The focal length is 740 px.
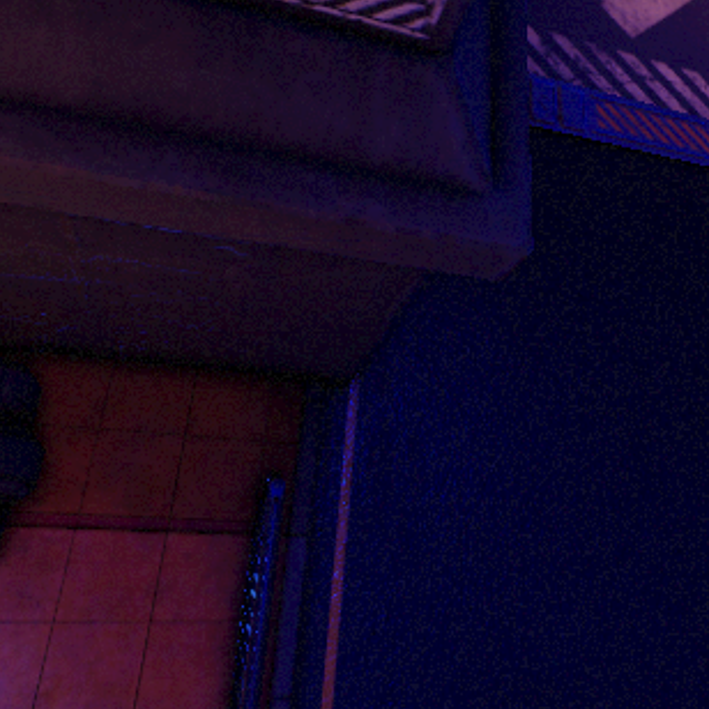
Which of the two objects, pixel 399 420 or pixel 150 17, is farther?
pixel 399 420

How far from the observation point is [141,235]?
15.8 feet

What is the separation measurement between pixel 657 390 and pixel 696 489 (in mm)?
1200

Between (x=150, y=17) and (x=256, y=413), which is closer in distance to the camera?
(x=150, y=17)

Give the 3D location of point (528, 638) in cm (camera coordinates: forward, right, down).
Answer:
(750, 176, 273)

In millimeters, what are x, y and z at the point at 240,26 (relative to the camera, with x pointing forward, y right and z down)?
(3418, -522, -1549)

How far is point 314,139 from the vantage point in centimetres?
372

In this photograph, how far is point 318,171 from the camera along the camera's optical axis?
378 centimetres

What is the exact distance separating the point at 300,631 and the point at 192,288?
11.1 feet

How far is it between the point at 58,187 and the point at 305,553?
440cm

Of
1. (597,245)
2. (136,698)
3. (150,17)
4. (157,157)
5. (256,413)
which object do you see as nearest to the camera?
(150,17)

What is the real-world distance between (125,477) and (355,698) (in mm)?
2790

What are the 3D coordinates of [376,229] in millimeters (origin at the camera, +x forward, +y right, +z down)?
(3850, 131, -672)

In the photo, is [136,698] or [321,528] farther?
[321,528]

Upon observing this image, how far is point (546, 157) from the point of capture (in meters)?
9.28

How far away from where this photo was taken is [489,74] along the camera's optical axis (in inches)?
162

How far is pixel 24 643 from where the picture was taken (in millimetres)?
6631

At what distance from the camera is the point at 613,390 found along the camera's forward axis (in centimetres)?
847

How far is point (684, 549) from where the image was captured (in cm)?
807

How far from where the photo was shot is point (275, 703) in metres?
6.81

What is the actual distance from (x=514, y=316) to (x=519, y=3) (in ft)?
14.8

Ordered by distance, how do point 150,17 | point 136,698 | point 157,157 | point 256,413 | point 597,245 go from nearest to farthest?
point 150,17, point 157,157, point 136,698, point 256,413, point 597,245

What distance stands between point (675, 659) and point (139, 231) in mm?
6754
